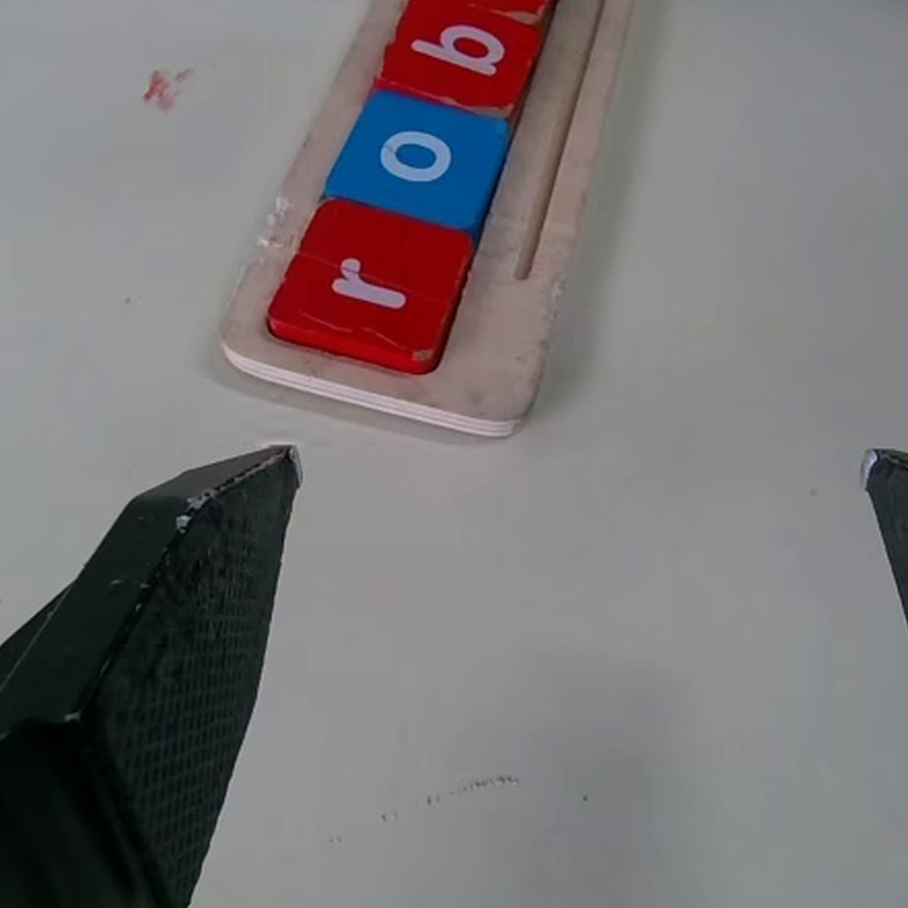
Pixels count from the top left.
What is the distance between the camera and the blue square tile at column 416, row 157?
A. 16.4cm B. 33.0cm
A
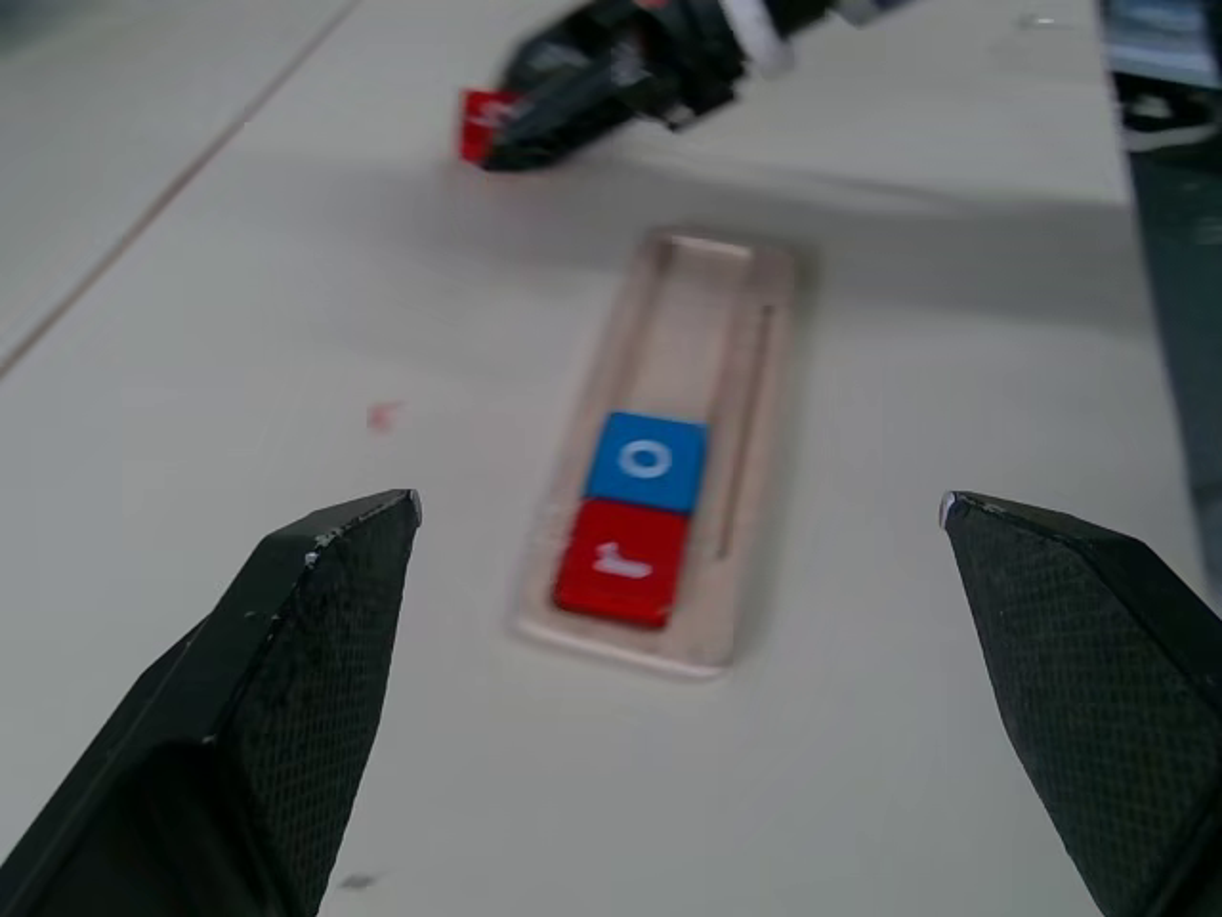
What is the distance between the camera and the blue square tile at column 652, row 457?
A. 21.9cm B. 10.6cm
A
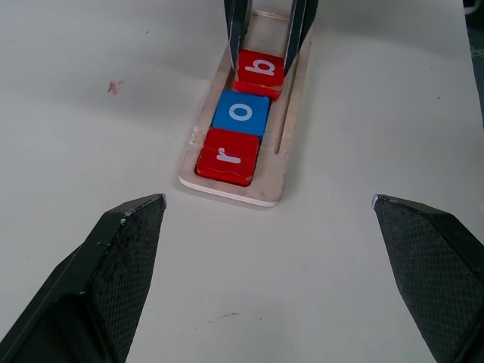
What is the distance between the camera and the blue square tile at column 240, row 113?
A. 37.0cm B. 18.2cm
B
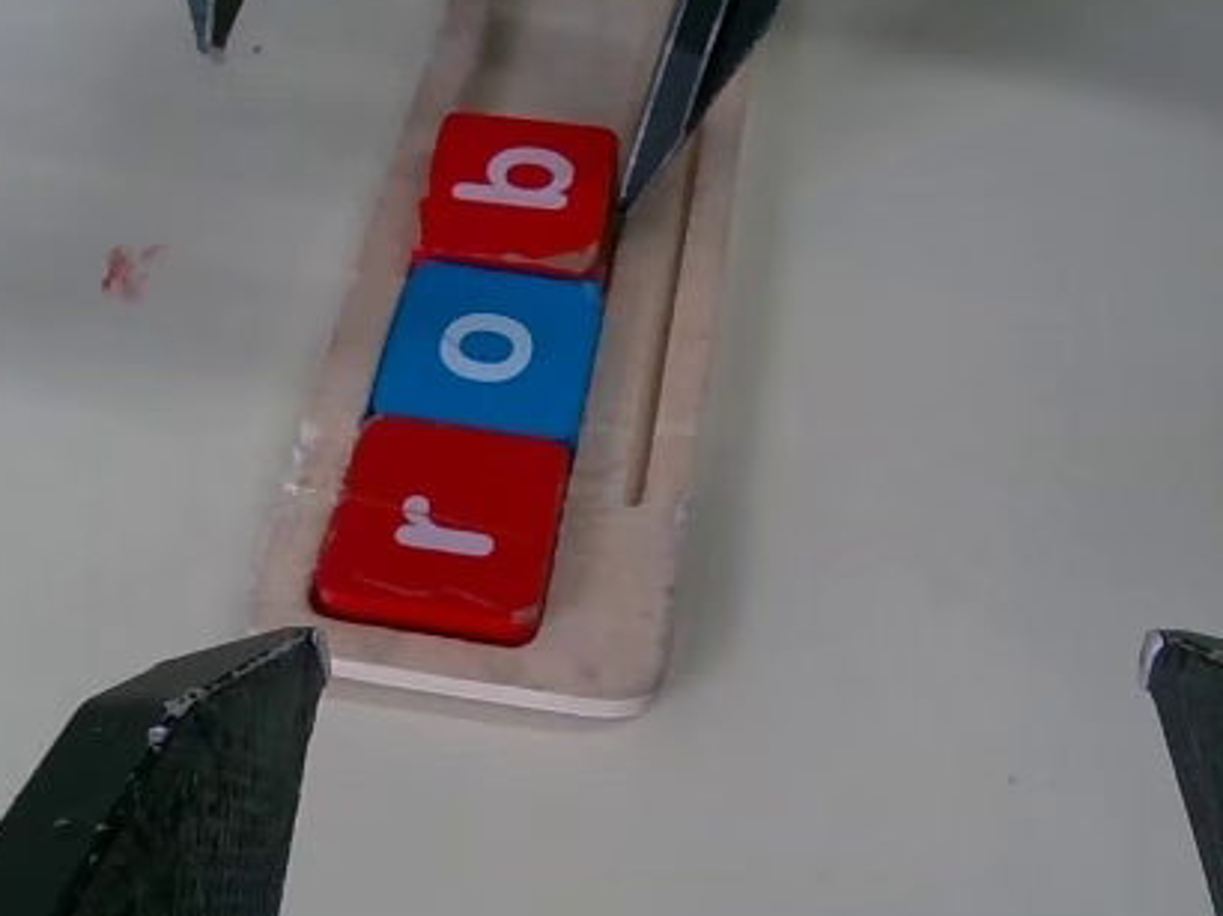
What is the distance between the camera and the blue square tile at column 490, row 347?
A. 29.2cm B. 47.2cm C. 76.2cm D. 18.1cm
D
